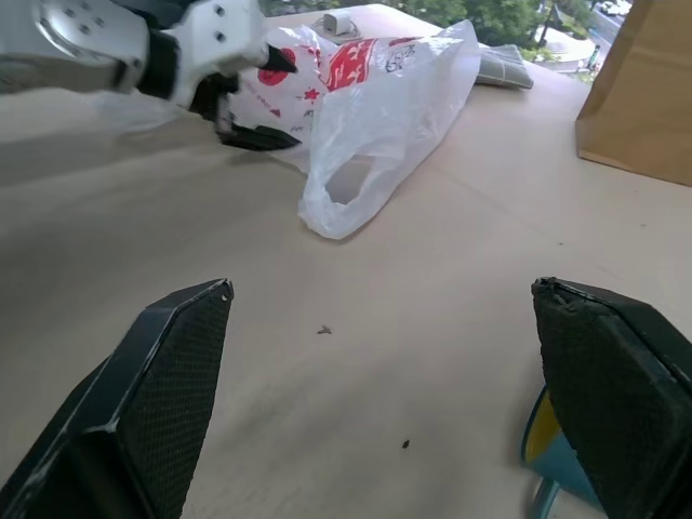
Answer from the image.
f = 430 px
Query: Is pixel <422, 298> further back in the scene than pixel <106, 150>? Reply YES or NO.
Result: NO
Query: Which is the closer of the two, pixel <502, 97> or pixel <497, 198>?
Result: pixel <497, 198>
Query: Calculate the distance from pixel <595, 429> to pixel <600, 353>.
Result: 14 mm
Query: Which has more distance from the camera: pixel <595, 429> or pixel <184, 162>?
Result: pixel <184, 162>
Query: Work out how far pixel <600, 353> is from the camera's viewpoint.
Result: 72 mm
